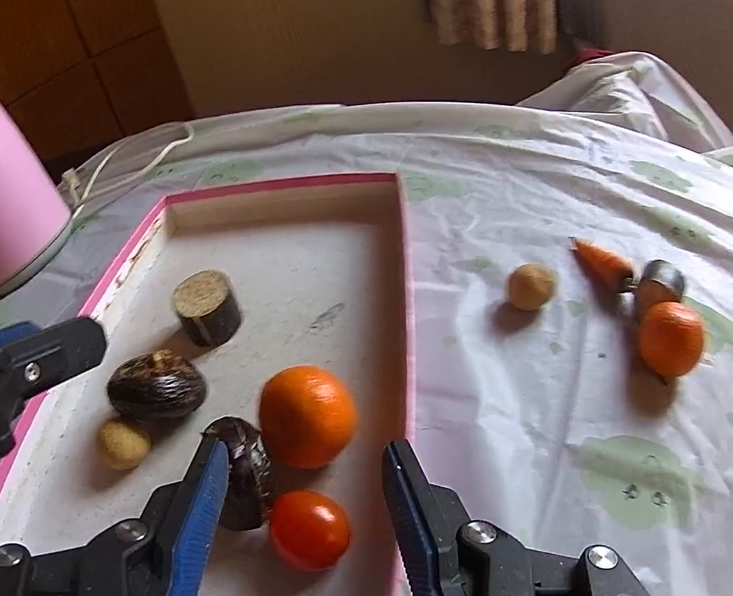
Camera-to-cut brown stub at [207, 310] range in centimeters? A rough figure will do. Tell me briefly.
About 21 cm.
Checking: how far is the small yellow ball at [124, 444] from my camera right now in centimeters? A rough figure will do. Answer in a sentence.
The depth is 16 cm.
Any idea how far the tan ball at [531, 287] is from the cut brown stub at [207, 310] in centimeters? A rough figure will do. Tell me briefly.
About 17 cm.
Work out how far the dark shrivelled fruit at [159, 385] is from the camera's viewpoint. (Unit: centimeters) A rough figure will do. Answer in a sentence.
I'd estimate 17 cm.
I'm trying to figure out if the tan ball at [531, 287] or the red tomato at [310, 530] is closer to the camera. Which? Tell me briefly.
The red tomato, it seems.
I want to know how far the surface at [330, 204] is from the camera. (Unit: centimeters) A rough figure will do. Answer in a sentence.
I'd say 31 cm.
